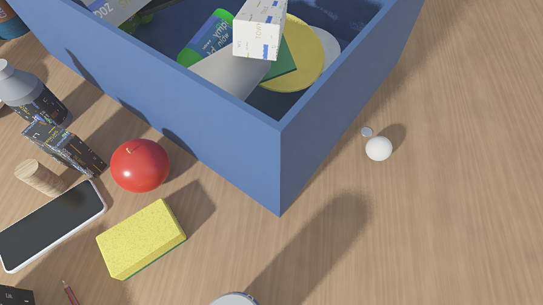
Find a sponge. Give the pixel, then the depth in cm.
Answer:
(140,239), 38.8 cm

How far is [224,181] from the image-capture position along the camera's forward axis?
0.468 metres

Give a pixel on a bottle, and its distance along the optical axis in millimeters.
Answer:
(31, 97), 456 millimeters

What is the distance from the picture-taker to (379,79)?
0.520 m

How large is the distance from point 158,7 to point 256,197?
390 millimetres

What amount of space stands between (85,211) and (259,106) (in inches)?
12.62

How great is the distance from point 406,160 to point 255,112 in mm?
325

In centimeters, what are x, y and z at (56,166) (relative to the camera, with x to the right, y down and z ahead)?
(-35.2, 2.3, 48.9)

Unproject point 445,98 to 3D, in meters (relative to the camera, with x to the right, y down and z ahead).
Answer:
(0.318, -0.098, 0.545)

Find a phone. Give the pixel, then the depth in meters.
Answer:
(49, 225), 0.429 meters

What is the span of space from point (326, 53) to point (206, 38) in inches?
10.36

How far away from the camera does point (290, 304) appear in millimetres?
378

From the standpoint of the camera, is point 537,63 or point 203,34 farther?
point 537,63

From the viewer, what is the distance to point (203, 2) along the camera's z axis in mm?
709

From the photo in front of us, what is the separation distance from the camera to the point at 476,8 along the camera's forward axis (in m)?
0.679

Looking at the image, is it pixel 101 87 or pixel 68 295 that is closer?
pixel 68 295

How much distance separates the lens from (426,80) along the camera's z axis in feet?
1.866

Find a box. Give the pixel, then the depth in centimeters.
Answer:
(259, 29), 31.3 centimeters

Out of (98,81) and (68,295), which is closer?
(68,295)

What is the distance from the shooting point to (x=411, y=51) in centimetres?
61.2

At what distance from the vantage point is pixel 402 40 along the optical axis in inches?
19.93
